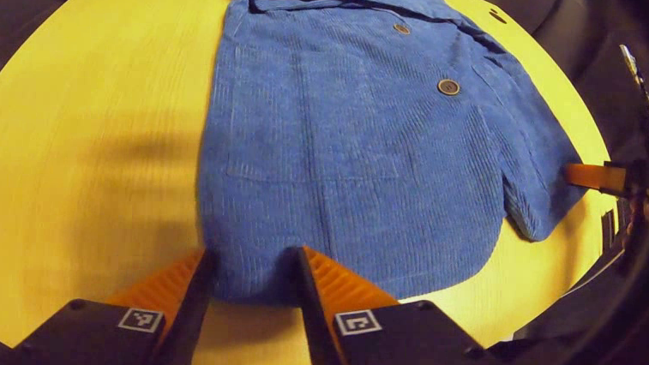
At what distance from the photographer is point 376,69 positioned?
0.759 ft

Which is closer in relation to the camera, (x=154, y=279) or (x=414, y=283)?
(x=154, y=279)

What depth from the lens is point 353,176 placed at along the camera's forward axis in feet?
0.591

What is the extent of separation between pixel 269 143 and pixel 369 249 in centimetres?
10.1

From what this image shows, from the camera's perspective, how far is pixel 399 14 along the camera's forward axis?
0.284m

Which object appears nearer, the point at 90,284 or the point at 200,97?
the point at 90,284

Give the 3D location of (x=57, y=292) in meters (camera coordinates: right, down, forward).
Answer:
(-0.169, 0.095, 0.104)

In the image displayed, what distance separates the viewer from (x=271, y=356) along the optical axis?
0.424ft

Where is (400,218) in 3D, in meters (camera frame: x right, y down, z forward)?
(0.051, 0.027, 0.176)

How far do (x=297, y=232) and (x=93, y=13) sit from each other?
42.6 centimetres

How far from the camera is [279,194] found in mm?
166

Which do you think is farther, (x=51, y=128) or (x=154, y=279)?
(x=51, y=128)

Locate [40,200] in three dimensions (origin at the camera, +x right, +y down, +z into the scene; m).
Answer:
(-0.205, 0.023, 0.121)

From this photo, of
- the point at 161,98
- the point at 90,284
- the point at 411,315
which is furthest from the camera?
the point at 161,98

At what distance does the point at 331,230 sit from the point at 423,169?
0.284 ft

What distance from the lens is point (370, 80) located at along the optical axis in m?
0.224

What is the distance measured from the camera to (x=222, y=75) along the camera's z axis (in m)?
0.192

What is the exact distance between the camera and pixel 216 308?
13.2 centimetres

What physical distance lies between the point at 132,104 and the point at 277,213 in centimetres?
15.4

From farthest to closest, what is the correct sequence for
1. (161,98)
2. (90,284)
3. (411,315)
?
(161,98), (90,284), (411,315)

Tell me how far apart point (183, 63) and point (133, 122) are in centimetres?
7.9

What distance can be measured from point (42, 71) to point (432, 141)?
41.4cm

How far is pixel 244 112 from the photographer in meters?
0.183
